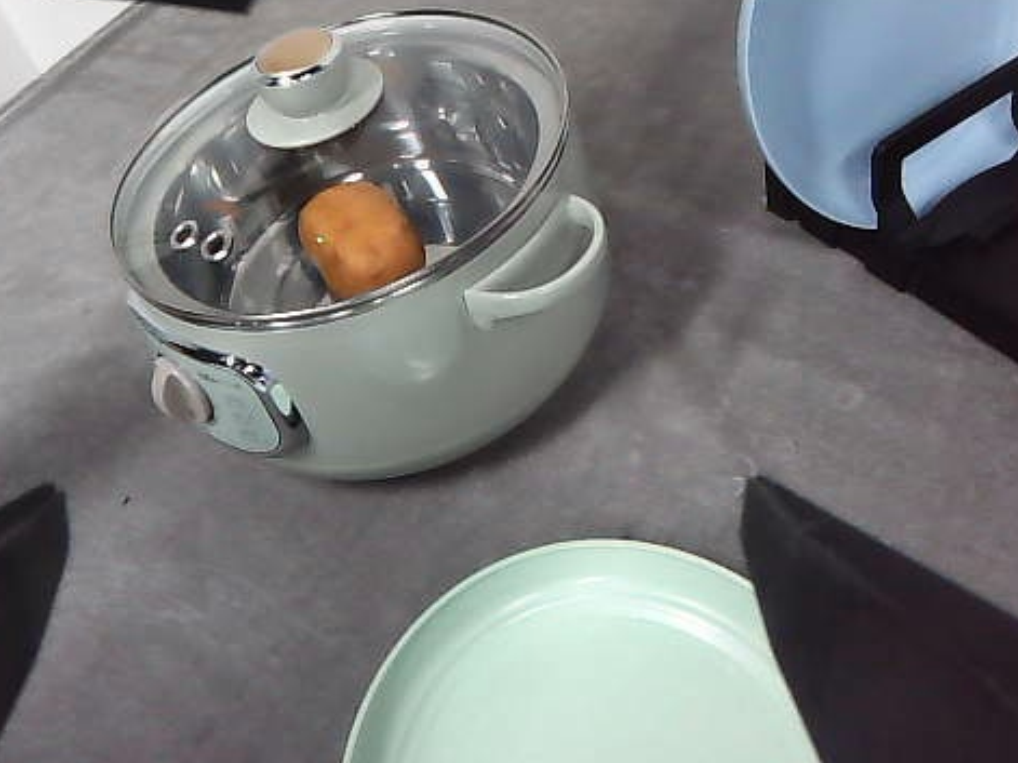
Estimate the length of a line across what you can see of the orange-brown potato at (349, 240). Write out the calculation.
Actual span ≈ 5.5 cm
Endpoints: (312, 259), (402, 214)
Apparent span = √((402 − 312)² + (259 − 214)²) = 101 px
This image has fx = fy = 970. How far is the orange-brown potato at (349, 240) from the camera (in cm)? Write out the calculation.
Depth = focal length × actual span ÷ apparent span = 970 × 5.5 ÷ 101 = 52.8 cm
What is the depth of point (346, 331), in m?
0.416
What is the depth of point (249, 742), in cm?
43.1
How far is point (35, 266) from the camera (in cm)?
74.1
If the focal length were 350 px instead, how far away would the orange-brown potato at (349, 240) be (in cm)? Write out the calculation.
Depth = focal length × actual span ÷ apparent span = 350 × 5.5 ÷ 101 = 19.1 cm
